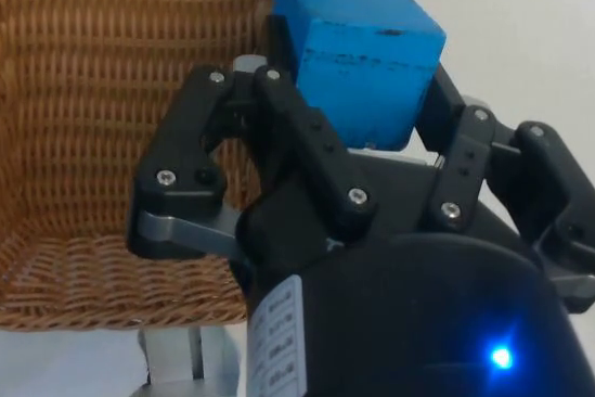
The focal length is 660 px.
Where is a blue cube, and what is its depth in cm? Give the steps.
Position in the image: (367, 43)
Edge pixels: (295, 55), (434, 73)
Apparent size = sqrt((434 - 295)^2 + (73 - 55)^2) = 140 px
True size: about 4.5 cm
Distance from the camera = focal length * true size / apparent size = 660 * 4.5 / 140 = 21.2 cm
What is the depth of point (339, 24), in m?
0.199
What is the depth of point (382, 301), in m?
0.111
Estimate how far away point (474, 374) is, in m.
0.101
